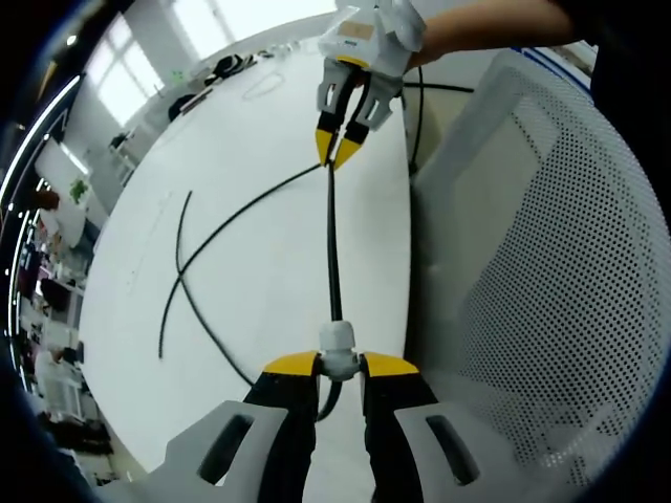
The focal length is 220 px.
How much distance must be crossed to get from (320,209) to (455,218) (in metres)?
0.18

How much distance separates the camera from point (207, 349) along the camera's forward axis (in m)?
0.26

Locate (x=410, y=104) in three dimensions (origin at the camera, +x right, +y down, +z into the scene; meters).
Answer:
(0.615, -1.283, 1.531)

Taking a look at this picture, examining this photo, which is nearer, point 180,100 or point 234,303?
point 234,303

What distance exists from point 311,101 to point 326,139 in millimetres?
366

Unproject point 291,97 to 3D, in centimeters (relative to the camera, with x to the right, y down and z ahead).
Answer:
(-13.4, -44.0, 50.8)

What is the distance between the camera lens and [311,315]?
0.25 meters

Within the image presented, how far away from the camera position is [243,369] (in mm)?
238

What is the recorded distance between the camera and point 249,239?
31.9 cm

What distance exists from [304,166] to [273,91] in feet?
1.53

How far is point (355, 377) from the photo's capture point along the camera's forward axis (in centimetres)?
21.3

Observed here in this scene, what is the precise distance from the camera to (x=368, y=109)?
0.19 meters

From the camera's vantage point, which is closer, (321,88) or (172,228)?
(321,88)

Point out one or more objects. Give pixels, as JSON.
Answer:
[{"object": "white cable gland", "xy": [339, 345]}]

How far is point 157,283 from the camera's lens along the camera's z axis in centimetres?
33.2

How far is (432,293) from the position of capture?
236 millimetres

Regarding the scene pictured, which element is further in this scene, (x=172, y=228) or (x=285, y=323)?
(x=172, y=228)

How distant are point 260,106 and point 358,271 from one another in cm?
59.7
